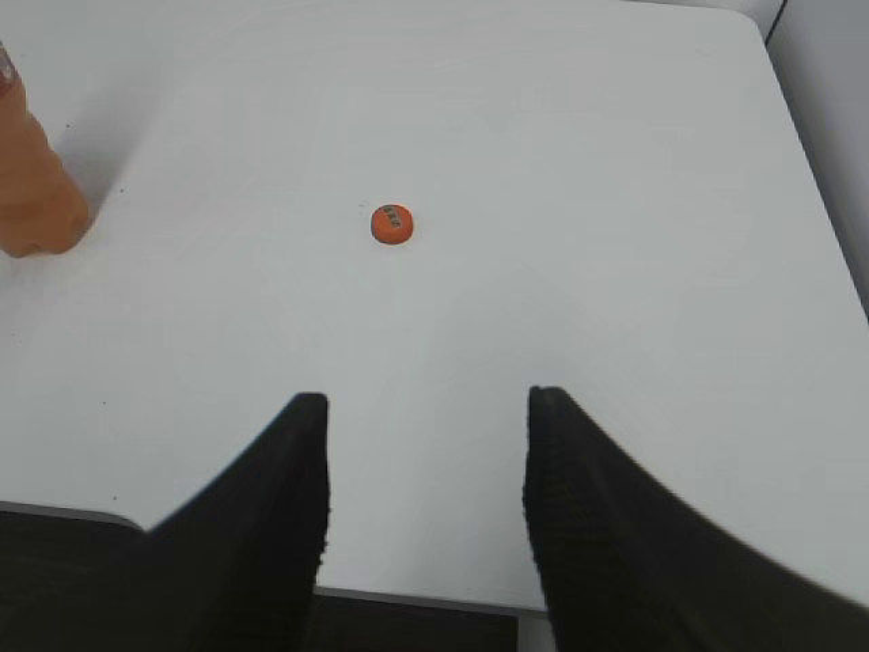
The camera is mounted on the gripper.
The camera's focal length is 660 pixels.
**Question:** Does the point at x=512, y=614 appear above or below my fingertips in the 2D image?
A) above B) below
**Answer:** B)

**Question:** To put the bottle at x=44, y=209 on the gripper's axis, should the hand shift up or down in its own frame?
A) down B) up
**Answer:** A)

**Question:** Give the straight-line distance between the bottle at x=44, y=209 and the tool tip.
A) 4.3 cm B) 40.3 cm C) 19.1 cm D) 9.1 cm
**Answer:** B)

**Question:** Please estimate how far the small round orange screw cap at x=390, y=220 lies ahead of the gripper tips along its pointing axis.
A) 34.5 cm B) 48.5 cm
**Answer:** A)

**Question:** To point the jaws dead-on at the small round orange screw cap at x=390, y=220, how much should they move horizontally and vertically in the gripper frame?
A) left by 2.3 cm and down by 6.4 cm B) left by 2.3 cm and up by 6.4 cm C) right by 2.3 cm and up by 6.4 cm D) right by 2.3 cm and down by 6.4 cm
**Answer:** A)

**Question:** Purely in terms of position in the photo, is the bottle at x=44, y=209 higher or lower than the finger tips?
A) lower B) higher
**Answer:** B)

